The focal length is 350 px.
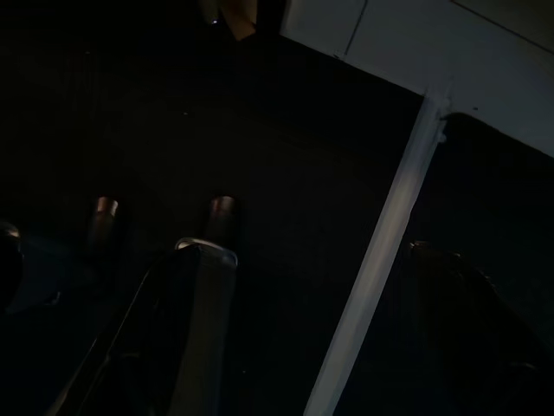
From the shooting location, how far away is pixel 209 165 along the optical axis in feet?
2.15

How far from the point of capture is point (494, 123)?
708mm

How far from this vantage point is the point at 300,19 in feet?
2.13

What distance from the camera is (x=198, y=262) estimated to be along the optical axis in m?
0.10

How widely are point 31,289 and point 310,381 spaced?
531mm

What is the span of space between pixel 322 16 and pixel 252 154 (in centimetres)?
29.1

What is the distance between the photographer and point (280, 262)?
68.2 cm

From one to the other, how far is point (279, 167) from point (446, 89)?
1.207 feet

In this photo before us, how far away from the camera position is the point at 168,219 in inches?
25.77

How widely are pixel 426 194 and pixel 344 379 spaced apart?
40.3 centimetres

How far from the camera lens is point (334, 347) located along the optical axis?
699mm

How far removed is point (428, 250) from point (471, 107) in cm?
73.2

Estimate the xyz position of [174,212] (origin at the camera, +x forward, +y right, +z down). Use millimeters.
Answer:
(655, -182, 11)

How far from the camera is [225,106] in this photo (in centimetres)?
64.9

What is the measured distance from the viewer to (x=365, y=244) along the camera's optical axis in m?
0.69

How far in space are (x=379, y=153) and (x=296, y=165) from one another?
16.5 centimetres

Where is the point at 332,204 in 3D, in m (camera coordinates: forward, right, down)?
(0.682, 0.116, -0.005)

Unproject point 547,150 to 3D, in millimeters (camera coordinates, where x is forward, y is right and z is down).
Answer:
(727, 574, -119)
